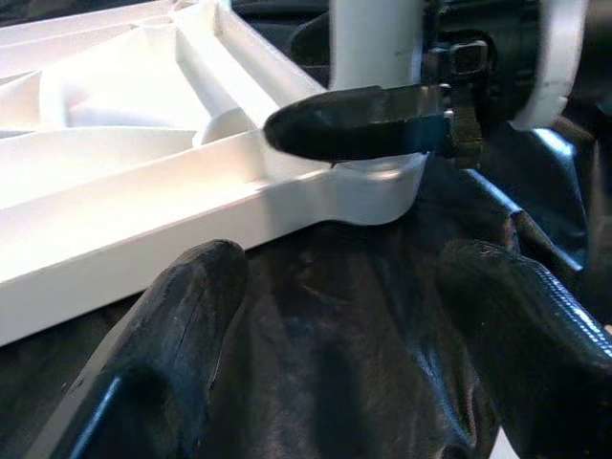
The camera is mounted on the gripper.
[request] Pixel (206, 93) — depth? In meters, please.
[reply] 0.272 m
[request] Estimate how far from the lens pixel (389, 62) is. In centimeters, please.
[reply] 15.0 cm
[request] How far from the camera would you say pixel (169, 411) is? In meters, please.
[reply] 0.062 m
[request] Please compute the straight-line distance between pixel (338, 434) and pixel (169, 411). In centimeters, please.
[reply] 10.3 cm
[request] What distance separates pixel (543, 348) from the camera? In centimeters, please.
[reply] 6.2 cm
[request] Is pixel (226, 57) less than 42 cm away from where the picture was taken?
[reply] Yes
